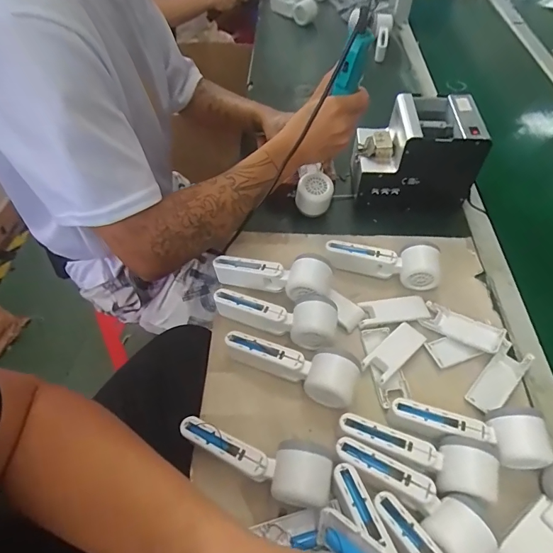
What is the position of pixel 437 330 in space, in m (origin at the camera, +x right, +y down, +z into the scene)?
(0.222, 0.074, 0.555)

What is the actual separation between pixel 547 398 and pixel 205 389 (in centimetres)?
42.3

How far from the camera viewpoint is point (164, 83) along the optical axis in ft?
2.569

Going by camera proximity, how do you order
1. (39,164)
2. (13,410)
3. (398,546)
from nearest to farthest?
(13,410)
(398,546)
(39,164)

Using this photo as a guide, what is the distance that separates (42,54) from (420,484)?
60.5 cm

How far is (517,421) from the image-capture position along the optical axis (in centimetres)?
43.2

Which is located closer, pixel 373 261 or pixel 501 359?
pixel 501 359

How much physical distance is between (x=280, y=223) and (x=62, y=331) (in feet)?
4.237

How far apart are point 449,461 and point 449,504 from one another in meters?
0.040

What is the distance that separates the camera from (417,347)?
1.741ft

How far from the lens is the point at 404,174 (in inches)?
25.37

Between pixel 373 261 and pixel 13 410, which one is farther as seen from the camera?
pixel 373 261

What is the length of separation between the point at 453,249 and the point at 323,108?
30.1 cm

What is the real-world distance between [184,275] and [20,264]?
3.536 ft

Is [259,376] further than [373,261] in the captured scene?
No

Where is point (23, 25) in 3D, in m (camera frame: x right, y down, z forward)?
(-0.257, -0.254, 0.406)

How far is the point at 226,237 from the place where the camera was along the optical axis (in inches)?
22.38

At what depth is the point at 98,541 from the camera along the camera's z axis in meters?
0.294

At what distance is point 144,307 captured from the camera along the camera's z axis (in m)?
0.793

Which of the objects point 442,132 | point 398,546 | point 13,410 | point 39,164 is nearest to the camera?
point 13,410

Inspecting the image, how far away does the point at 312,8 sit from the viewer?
1.155m

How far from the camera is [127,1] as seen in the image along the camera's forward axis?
578mm

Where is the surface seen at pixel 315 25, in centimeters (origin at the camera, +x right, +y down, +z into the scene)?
(11.3, -72.0, 114.7)
